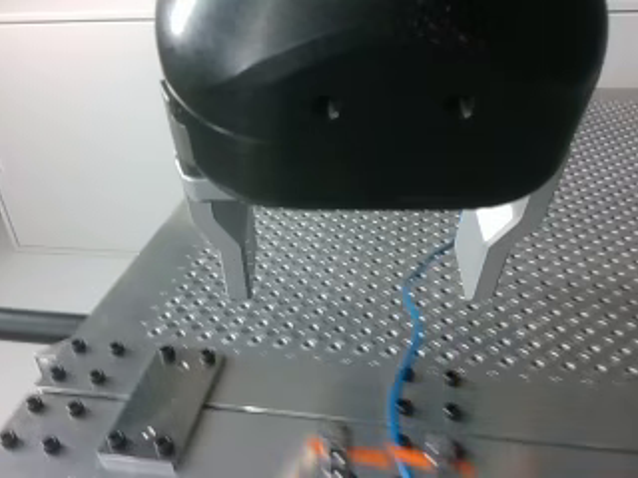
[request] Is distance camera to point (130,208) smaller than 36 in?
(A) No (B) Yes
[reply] A
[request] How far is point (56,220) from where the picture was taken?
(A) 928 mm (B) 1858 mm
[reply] B
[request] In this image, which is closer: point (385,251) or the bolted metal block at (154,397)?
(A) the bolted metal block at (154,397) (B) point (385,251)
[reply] A
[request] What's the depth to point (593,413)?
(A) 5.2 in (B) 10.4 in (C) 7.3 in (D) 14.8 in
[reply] D
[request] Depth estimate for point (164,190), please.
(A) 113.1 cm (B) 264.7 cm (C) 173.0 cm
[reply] C
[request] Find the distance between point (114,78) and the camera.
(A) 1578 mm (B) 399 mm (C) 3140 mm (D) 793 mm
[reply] A
